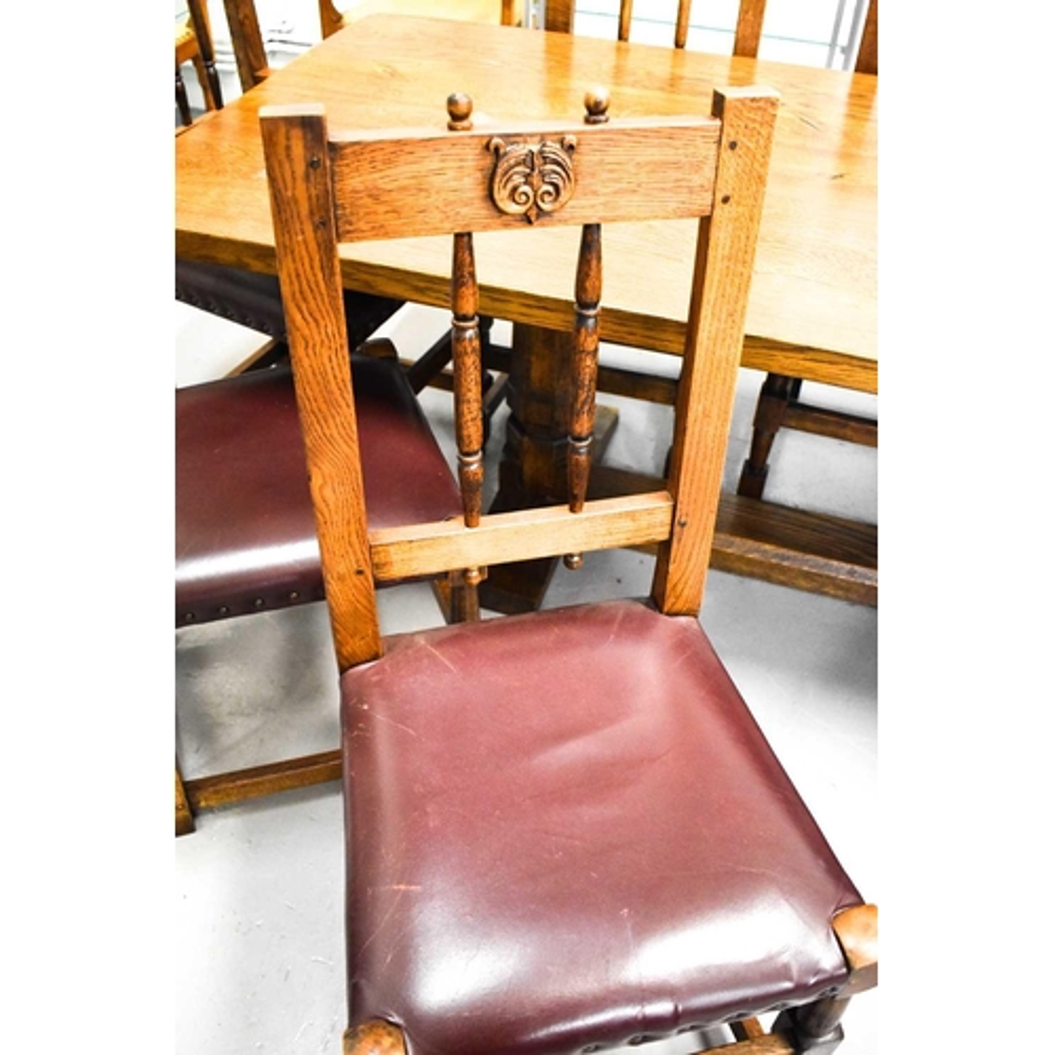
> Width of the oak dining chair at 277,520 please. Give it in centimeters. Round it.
38 cm or so.
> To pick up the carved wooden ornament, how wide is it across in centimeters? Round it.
Roughly 7 cm.
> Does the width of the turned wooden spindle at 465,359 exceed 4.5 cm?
no
